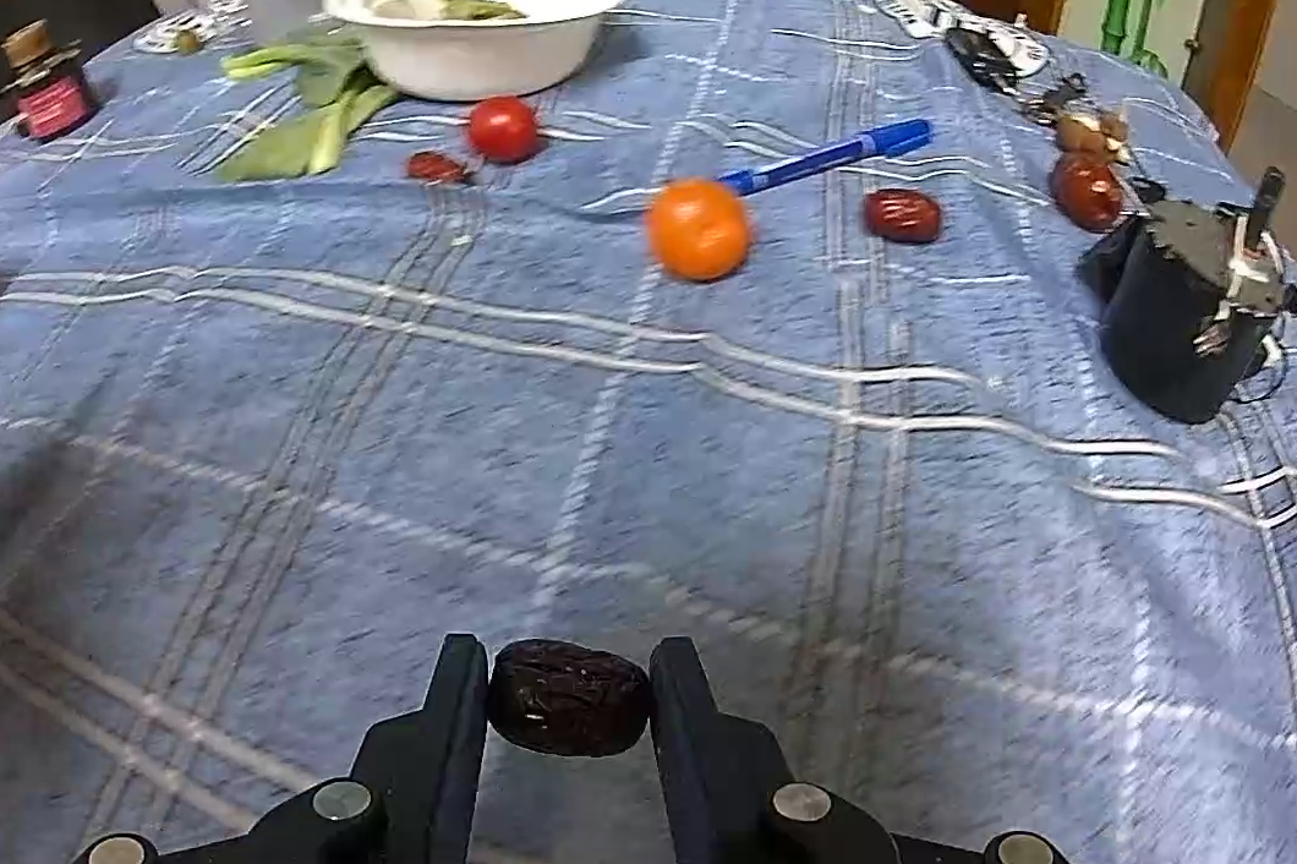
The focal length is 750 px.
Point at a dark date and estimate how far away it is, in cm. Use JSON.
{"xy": [568, 696], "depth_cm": 11.4}
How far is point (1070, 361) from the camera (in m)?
0.199
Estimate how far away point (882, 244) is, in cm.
25.0
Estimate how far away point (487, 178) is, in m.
0.291
